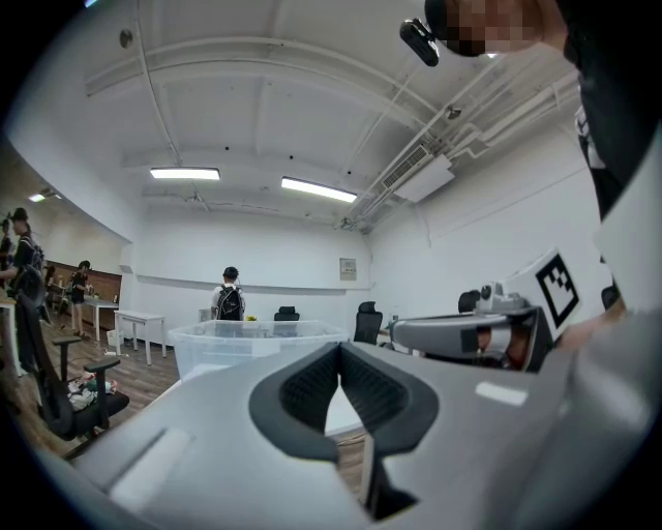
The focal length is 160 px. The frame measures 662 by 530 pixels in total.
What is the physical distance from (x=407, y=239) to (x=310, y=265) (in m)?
2.114

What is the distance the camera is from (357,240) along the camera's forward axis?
13.251ft

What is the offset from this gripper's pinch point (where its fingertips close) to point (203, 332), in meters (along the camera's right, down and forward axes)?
(-0.612, 0.262, 0.444)

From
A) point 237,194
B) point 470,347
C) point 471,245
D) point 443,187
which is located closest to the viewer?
point 470,347

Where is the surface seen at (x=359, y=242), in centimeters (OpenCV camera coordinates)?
(64.0, -56.3, 405.6)

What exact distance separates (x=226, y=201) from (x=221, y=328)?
9.788ft

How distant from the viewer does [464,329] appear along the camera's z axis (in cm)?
10.4

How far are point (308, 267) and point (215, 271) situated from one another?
1.969 m

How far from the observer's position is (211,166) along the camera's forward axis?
6.478 ft

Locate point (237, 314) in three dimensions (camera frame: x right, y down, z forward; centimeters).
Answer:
(-115.2, 59.2, 161.8)

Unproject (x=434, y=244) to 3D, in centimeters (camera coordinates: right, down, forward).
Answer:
(168.0, -32.5, 236.1)

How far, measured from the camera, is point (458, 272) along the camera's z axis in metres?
1.949

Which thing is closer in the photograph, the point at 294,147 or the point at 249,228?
the point at 294,147

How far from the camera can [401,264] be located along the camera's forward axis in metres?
3.027

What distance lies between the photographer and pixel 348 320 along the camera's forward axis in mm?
3567

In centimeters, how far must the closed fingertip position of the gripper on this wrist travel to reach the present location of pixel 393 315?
255.7

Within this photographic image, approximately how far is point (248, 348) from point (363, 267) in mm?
3677

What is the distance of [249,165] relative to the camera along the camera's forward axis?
2112 millimetres

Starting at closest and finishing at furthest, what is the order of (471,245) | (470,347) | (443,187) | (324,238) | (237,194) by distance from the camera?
(470,347) < (471,245) < (443,187) < (237,194) < (324,238)

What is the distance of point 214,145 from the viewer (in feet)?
5.654

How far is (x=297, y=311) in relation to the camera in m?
3.201

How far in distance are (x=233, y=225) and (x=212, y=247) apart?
25.82 inches

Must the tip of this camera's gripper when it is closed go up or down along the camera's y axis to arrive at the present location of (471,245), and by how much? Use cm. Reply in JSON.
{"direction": "up", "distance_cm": 31.2}

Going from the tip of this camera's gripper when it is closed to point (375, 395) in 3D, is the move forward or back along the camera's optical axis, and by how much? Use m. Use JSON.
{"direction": "back", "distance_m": 0.034}

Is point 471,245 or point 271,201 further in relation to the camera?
point 271,201

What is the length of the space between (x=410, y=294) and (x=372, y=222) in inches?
78.78
